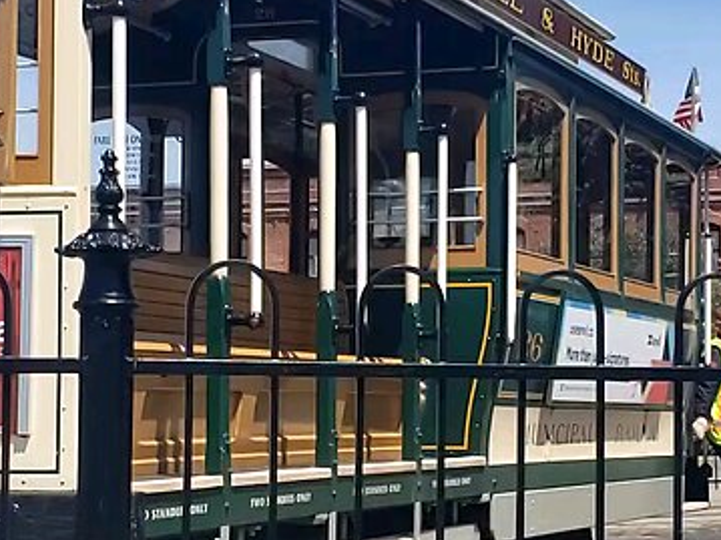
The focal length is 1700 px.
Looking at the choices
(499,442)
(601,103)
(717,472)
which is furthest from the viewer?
(717,472)

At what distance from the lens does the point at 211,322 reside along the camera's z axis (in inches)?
257

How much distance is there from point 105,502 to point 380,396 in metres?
5.00

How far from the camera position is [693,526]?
16.9 metres

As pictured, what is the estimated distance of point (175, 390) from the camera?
6926 mm

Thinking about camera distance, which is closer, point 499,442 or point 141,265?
point 141,265

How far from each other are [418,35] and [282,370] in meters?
5.30

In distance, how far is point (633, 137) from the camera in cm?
1148

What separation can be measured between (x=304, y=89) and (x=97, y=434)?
641 cm

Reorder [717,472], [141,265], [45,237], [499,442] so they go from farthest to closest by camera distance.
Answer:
[717,472], [499,442], [141,265], [45,237]

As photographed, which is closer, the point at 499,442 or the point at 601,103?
the point at 499,442

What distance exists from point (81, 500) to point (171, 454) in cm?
326

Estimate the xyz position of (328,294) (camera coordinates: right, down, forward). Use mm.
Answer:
(-144, 114, 7880)

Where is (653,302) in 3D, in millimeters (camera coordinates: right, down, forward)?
(2010, 221, 11554)

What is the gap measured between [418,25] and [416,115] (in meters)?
0.51

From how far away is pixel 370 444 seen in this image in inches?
322

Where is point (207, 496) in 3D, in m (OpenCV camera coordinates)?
(-0.58, 0.87, 6.49)

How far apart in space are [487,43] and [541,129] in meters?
0.80

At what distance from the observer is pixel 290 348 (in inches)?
362

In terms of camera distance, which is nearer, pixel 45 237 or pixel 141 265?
pixel 45 237

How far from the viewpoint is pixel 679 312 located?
3.85 metres

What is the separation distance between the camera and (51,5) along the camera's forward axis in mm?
6231

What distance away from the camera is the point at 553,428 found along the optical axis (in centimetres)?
977
